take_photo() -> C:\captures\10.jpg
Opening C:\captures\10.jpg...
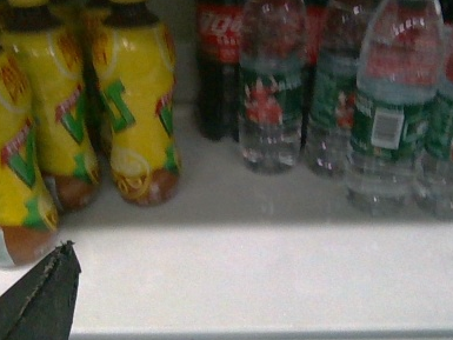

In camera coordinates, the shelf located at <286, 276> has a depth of 38 cm.
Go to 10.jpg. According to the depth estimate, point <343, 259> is 39 cm from the camera.
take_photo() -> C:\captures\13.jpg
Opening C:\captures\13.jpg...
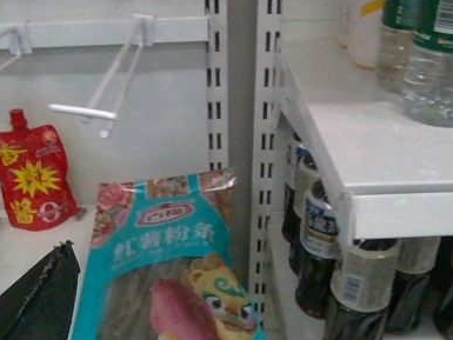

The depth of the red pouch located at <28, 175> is 62 cm.
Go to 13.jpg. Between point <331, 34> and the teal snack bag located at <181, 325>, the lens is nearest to the teal snack bag located at <181, 325>.
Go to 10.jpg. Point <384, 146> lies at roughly 40 cm from the camera.
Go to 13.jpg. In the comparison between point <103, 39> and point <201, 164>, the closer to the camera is point <103, 39>.
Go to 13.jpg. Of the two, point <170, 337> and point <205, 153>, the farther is point <205, 153>.
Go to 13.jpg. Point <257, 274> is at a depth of 85 cm.
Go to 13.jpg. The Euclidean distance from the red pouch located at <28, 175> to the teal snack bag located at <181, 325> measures 31 cm.
